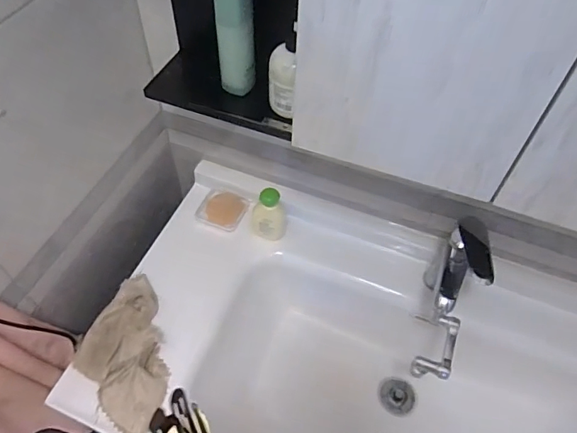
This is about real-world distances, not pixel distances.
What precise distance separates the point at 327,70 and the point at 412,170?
0.508 feet

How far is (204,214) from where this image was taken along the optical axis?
890 mm

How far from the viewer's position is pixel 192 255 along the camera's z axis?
2.782 feet

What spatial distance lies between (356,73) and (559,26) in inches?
7.09

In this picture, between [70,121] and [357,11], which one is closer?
[357,11]

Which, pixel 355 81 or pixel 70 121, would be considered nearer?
pixel 355 81

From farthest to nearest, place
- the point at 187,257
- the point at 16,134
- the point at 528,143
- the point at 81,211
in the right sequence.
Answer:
the point at 187,257 > the point at 81,211 > the point at 16,134 > the point at 528,143

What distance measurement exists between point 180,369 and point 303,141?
416 millimetres

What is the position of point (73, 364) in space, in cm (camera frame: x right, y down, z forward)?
(-33.7, 23.2, 70.8)

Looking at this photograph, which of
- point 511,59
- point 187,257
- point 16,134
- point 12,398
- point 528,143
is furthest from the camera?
point 187,257

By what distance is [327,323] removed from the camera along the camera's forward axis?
88.0cm

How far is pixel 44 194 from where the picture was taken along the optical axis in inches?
25.59

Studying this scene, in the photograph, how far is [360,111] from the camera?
0.517 metres

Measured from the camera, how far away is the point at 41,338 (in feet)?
2.232

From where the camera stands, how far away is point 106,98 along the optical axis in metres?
0.706

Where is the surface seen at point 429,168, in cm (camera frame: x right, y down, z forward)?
(16.2, -5.5, 53.9)

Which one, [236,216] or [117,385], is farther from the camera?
[236,216]

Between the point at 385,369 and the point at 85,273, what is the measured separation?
57.3 centimetres

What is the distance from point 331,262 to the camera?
87.6 centimetres

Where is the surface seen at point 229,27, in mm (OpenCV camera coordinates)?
(-75, -240, 582)

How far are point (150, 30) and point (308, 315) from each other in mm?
574

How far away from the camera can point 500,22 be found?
39.5cm

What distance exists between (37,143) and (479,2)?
54.8 cm
